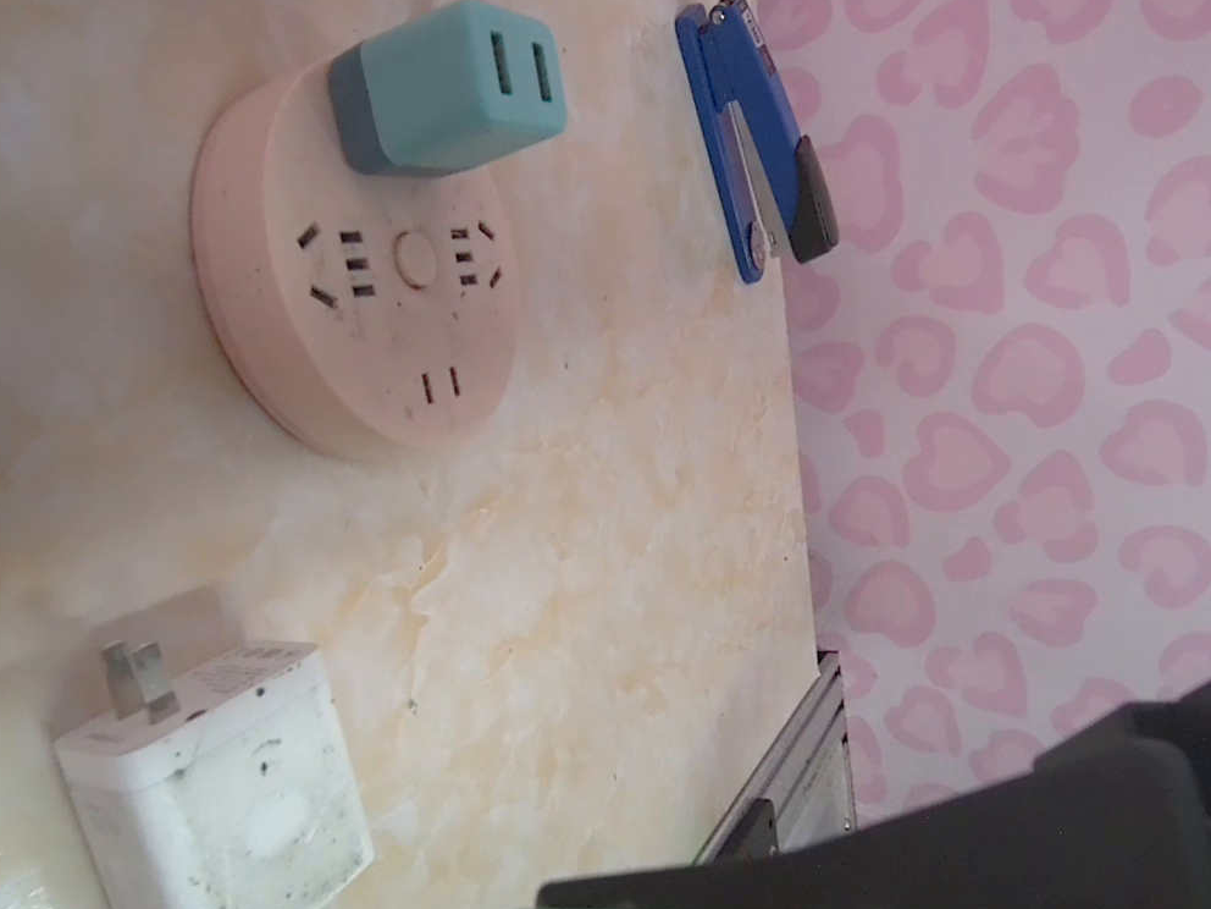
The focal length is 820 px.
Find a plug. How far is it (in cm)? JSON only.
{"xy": [449, 91], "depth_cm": 19.0}
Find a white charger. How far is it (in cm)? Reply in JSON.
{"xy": [214, 778], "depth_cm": 17.5}
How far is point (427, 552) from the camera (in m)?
0.277
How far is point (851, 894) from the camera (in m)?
0.098
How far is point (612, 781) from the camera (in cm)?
37.9
